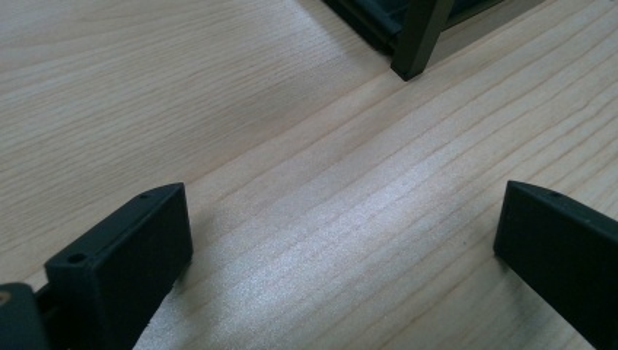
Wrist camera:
Depth to the surface at <557, 79>, please.
15.7 cm
Range to the surface at <37, 184>?
13.3 cm
What is the depth value of the surface at <337, 37>?
16.9 cm
